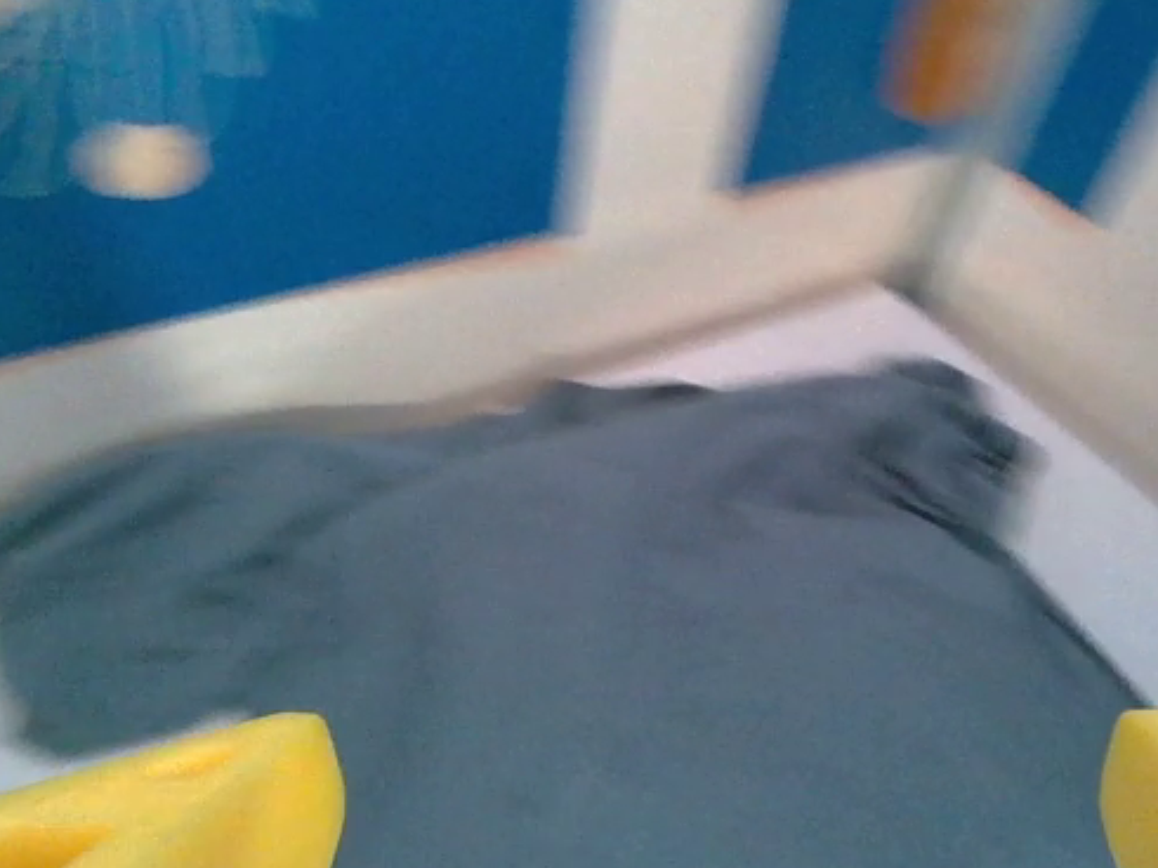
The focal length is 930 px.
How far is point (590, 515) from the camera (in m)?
0.581
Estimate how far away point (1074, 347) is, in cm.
79.4
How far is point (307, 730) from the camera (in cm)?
8.9
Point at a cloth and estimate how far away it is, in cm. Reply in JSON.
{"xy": [696, 689], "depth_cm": 50.8}
